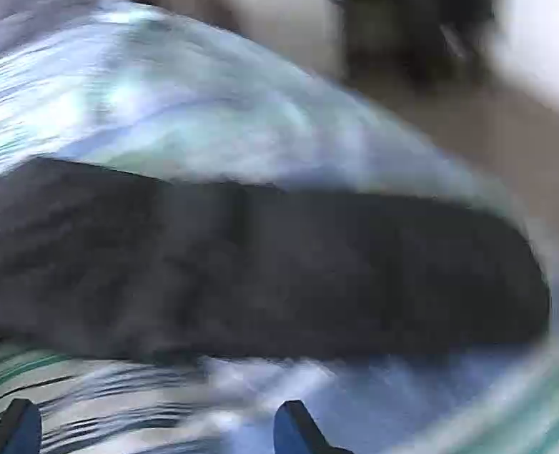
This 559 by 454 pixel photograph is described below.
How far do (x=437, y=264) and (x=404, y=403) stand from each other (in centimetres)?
9.4

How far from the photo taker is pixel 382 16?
1865 millimetres

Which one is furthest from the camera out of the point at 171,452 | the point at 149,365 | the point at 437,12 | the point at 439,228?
the point at 437,12

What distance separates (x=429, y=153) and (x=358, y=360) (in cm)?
29.2

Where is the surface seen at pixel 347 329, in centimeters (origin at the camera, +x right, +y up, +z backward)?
(3.8, -5.3, -23.2)

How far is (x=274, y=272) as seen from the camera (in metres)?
0.257

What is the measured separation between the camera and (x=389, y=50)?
1.987m

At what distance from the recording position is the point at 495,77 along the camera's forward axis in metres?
1.929

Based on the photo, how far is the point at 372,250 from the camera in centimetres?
26.3

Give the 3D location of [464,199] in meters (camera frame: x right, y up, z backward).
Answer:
(0.169, 0.028, -0.373)

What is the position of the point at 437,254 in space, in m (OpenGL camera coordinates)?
(0.100, -0.014, -0.263)

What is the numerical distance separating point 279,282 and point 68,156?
0.330m

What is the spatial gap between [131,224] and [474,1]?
1963mm

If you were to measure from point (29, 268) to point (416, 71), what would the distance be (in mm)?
1864

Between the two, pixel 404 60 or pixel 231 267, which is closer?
pixel 231 267

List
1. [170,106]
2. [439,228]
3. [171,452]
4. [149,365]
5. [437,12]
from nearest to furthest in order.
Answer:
[171,452], [149,365], [439,228], [170,106], [437,12]

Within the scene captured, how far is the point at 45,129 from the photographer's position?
541 mm

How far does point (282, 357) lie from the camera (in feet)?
0.756

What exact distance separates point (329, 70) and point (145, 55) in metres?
1.348

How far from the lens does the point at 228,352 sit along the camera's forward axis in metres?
0.236

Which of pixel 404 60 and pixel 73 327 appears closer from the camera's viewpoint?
pixel 73 327

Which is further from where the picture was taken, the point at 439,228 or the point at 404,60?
the point at 404,60

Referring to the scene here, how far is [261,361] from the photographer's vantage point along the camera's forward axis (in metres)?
0.234
